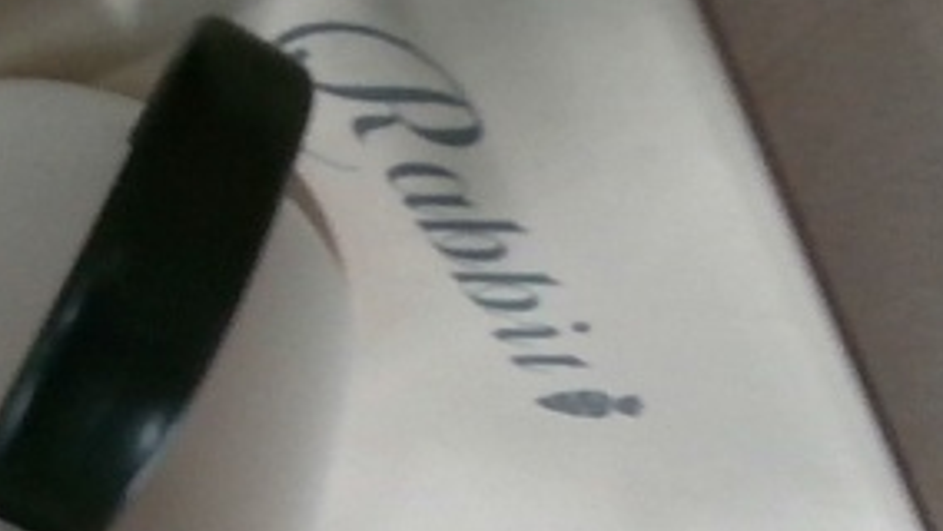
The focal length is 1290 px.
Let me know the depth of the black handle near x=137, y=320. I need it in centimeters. 12.4 cm
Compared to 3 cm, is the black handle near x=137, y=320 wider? no
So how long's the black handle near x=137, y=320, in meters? 0.057 m
